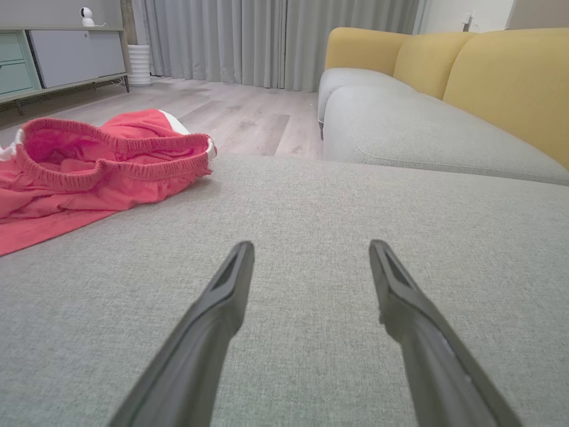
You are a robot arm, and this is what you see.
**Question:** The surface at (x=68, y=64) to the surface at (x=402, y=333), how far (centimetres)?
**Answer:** It's about 263.8 centimetres.

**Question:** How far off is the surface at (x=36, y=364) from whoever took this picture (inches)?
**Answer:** Estimated at 6.6 inches.

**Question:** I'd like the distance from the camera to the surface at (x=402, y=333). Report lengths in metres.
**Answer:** Close to 0.074 metres.

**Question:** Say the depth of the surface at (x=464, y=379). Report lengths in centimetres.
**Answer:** Around 5.3 centimetres.

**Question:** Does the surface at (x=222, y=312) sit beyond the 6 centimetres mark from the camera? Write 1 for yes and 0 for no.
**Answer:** 1

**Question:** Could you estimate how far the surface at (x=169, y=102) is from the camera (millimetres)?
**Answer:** It's about 2469 millimetres away.

